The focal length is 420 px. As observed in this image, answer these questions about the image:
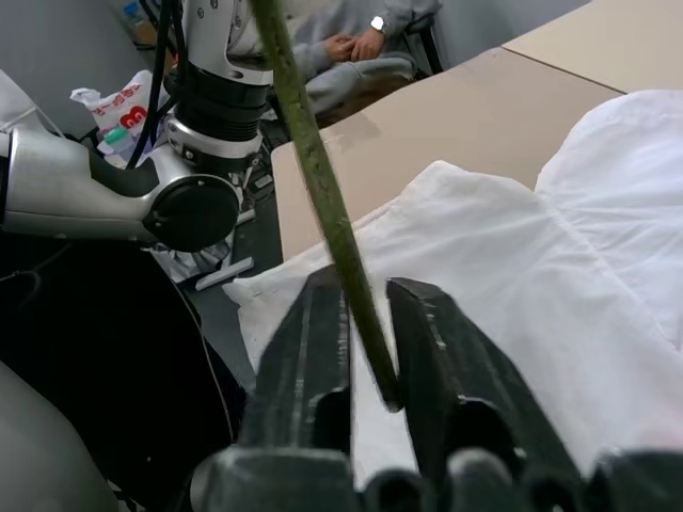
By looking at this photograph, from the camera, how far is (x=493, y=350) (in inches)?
2.67

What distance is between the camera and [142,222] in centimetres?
28.0

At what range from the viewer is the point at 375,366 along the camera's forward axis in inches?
3.21

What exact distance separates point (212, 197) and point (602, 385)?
25.6 cm

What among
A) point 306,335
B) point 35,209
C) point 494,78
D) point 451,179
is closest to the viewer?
point 306,335

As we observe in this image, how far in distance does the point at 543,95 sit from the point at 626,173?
20.8 centimetres

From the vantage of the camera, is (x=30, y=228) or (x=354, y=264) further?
(x=30, y=228)

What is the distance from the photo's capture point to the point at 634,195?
29.1cm

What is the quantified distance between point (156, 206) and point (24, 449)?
0.152 meters

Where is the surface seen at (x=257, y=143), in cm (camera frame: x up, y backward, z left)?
(7.5, -29.1, 5.4)

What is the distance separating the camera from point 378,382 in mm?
82

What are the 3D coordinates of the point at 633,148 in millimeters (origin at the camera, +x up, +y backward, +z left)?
(82, -329, -236)

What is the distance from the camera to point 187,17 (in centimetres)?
23.4

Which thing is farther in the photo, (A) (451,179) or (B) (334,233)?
(A) (451,179)

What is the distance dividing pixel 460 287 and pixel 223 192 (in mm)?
181

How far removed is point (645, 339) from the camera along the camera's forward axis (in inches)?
8.63

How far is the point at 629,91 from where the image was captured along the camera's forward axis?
0.419m

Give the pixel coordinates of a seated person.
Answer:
[353, 44]
